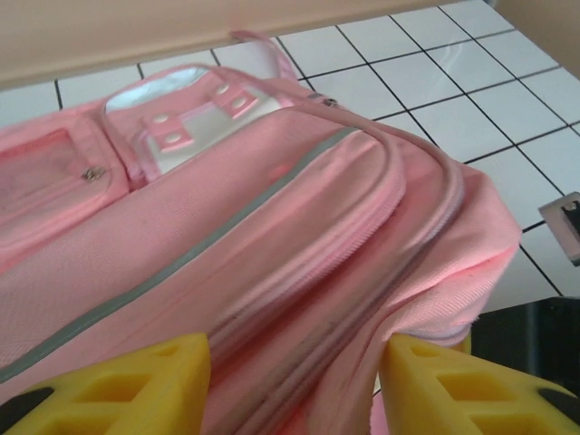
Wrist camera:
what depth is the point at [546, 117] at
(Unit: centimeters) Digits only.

48

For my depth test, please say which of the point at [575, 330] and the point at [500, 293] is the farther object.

point at [500, 293]

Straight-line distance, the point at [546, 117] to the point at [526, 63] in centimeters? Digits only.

12

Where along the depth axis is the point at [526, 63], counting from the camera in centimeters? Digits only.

54

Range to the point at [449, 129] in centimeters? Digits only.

46

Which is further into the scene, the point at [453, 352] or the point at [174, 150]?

point at [174, 150]

